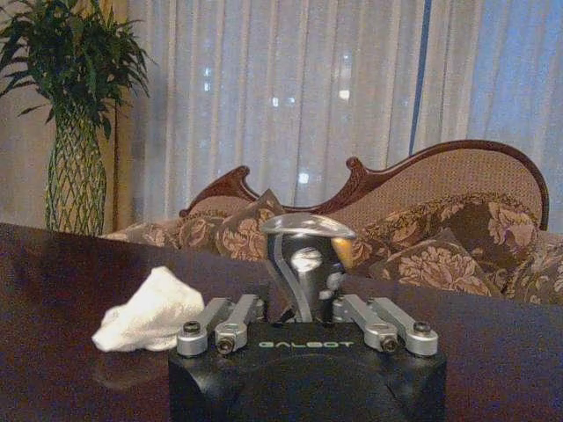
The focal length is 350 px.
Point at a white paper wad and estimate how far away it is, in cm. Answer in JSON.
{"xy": [148, 310], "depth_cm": 24.2}
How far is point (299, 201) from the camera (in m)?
2.33
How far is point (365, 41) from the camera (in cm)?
210.3
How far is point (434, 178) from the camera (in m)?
1.49
